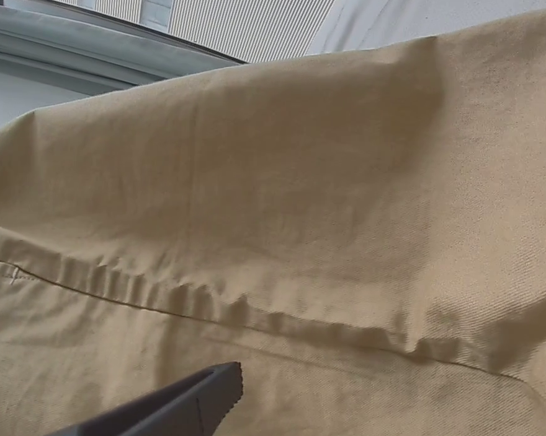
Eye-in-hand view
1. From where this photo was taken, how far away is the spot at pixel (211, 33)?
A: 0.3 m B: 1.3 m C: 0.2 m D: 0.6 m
B
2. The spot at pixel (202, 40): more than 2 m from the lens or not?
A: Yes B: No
B
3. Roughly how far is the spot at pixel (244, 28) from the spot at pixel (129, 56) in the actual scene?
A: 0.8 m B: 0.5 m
B
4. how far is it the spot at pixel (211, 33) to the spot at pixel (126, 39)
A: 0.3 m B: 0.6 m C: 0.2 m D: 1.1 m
A
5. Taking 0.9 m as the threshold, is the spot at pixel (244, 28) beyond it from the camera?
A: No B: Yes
B
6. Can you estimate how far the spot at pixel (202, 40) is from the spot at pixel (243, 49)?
0.2 m
